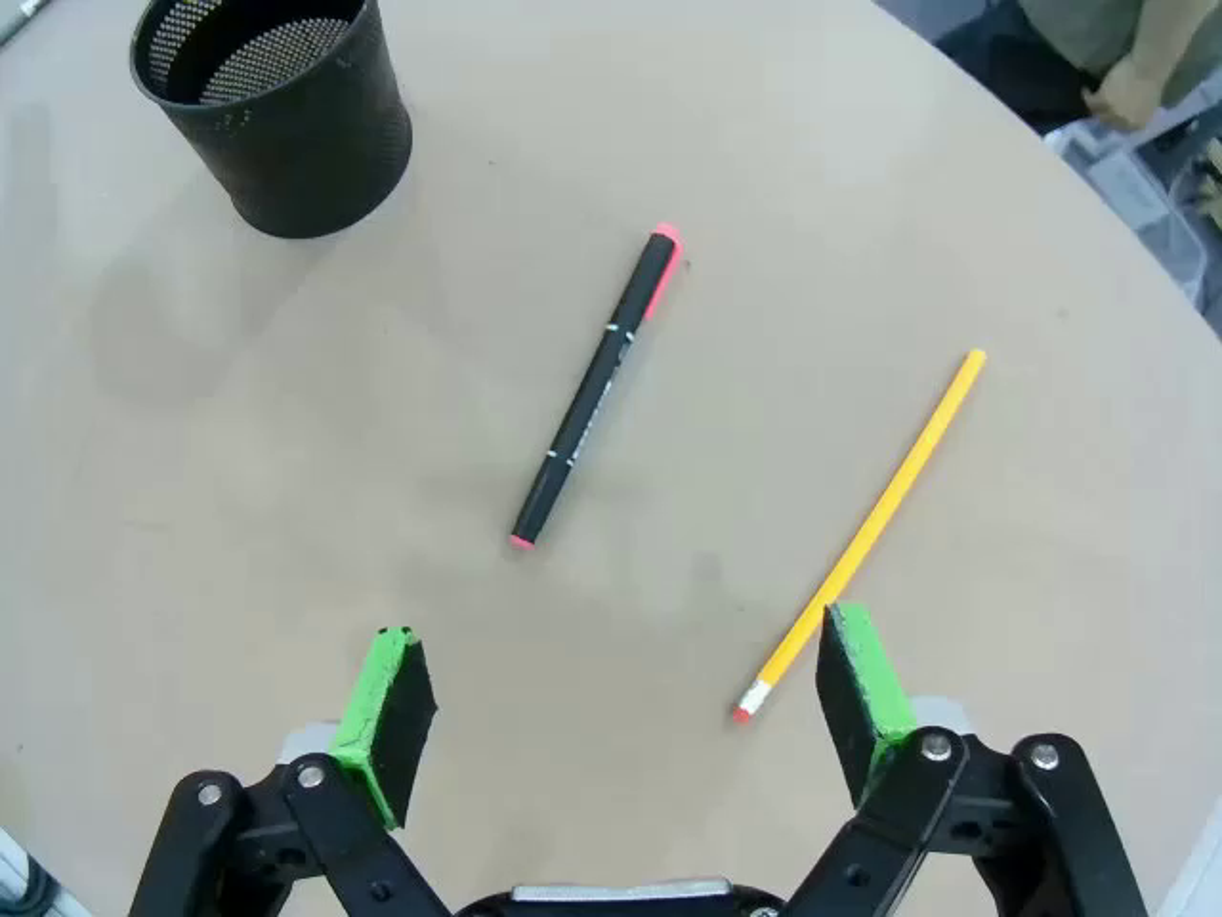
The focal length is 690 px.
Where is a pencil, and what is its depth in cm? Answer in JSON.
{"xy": [884, 516], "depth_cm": 26.0}
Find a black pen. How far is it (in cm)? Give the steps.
Pixel: (594, 390)
Endpoints: (516, 545), (673, 230)
Size in pixels = √((673 − 516)² + (545 − 230)²) = 352 px
Actual size ≈ 13.1 cm
Depth = focal length × actual size / size in pixels = 690 × 13.1 / 352 = 25.7 cm
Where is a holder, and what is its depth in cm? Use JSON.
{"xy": [275, 107], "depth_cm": 15.9}
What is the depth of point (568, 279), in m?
0.254
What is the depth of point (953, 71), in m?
0.292
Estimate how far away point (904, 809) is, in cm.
7.6
